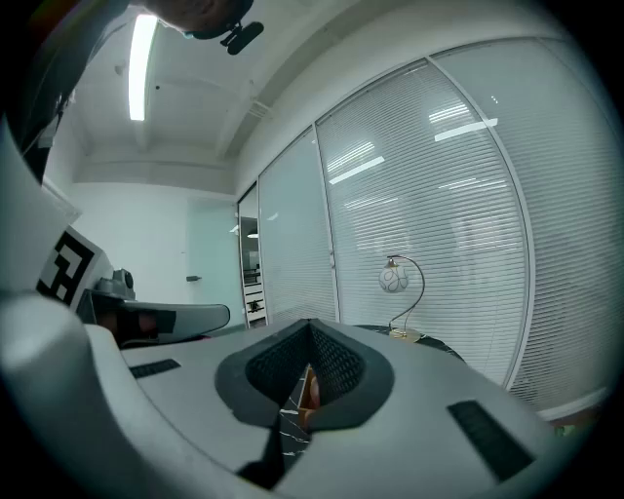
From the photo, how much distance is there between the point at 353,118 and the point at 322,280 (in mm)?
1277

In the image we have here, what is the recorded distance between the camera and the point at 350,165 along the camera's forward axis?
0.93 meters

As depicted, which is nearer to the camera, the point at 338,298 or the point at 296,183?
the point at 338,298

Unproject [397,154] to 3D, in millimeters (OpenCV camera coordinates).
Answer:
(501, -535, 707)

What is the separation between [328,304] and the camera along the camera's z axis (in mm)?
1071

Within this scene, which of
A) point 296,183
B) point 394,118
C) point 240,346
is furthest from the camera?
point 296,183

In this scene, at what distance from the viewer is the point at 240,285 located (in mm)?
2544

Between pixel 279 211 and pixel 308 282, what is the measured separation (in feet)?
2.75

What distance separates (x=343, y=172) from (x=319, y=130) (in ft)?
1.89

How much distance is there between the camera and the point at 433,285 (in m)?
0.60

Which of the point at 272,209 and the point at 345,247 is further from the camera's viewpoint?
the point at 272,209

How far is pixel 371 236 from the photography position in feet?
2.78

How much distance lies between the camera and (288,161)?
1467 mm

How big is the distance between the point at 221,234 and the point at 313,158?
2.15m

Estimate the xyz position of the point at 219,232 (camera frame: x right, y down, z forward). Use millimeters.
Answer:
(-1660, -242, 2404)

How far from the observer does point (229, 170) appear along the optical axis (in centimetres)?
260.8

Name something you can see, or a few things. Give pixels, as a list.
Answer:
- ceiling strip light (143,69)

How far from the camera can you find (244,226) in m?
2.73
